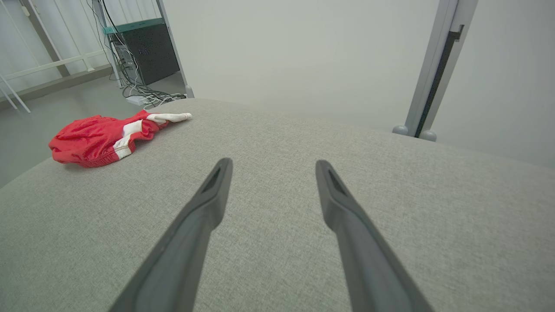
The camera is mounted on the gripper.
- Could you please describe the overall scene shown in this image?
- Two dark grey gripper fingers extend over a broad, textured grey surface, with a crumpled red and white piece of fabric lying on the left. Behind the surface stands a pale panel with a metal post towards the right. In the background on the left, tangled cables hang beside a dark box-like object on a grey floor.
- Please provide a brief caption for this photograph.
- Gripper facing a grey surface with red fabric
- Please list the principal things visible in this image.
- Gripper fingers, red and white fabric, grey surface, pale panel, metal post, cables, dark box-like object
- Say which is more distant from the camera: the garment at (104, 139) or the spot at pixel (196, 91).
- The spot at pixel (196, 91) is the farther one.
